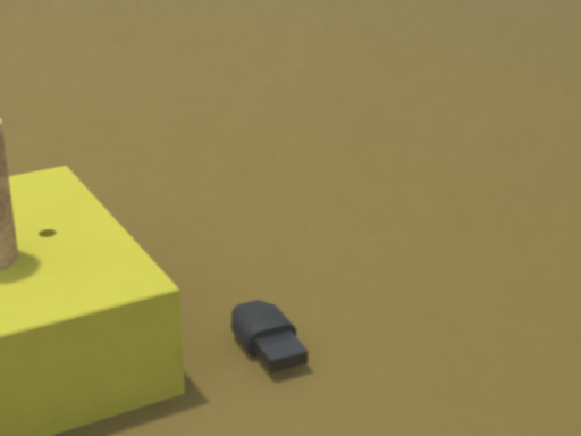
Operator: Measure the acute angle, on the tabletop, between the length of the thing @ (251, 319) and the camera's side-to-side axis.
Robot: approximately 65°
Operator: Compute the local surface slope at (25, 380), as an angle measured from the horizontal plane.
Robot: approximately 90°
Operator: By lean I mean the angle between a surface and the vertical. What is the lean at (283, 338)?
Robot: approximately 89°
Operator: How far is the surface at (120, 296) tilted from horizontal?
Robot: approximately 1°
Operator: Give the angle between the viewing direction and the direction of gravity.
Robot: approximately 64°
